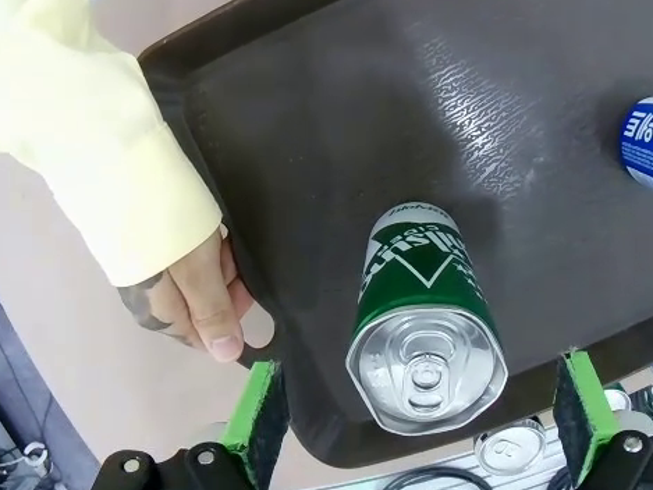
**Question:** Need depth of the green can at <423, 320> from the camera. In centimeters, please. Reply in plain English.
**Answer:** Estimated at 15.6 cm.

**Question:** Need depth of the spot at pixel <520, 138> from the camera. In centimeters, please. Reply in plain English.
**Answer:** Estimated at 25.7 cm.

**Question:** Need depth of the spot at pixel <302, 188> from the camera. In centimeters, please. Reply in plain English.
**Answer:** Estimated at 28.2 cm.

